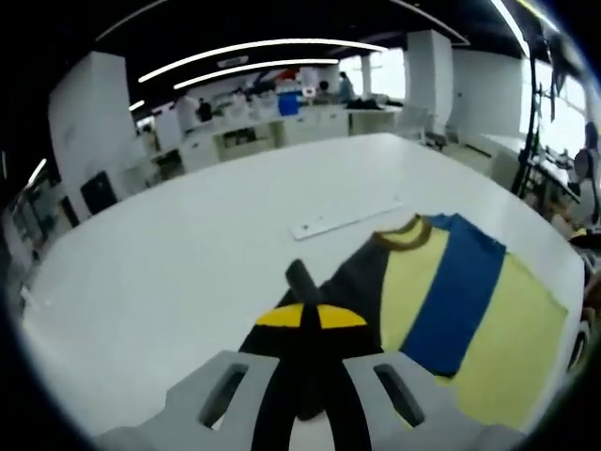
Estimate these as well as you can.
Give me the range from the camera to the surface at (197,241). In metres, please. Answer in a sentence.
The depth is 0.4 m.
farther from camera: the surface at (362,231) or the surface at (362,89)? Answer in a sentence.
It would be the surface at (362,89).
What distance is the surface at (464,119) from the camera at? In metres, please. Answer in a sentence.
It's roughly 2.8 m from the lens.
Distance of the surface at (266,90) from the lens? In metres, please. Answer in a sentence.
The camera is 4.9 m from the surface at (266,90).
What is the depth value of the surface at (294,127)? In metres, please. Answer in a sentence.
I'd estimate 2.0 m.
